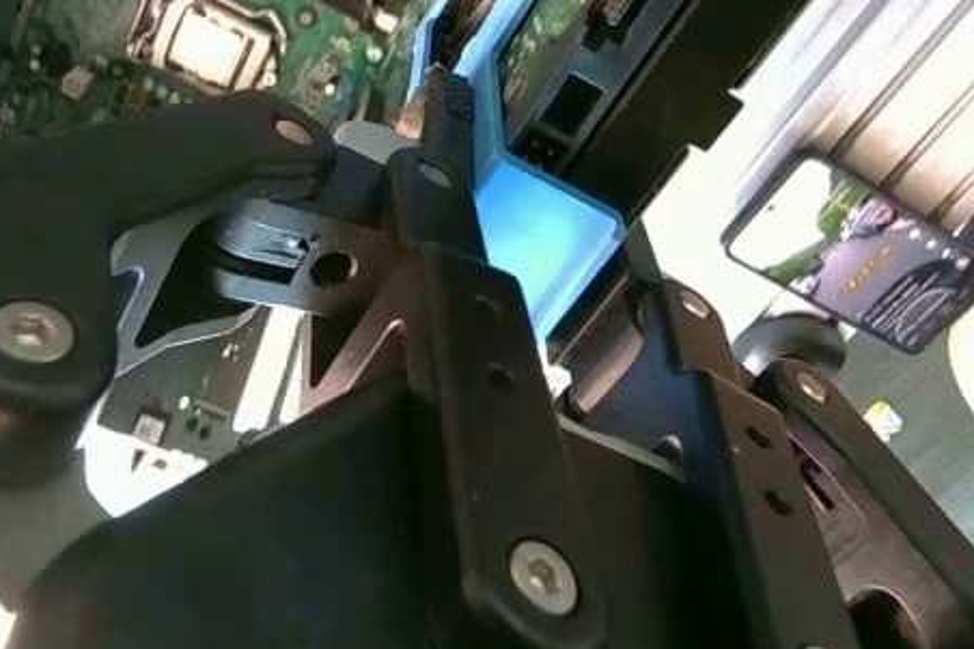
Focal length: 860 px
Any idea how wide the phone at <819, 233> is? In cm, please. Format: JSON
Answer: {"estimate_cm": 8}
How far is the phone at <819, 233> from where the picture was taken? In cm, please. Format: JSON
Answer: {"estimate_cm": 49}
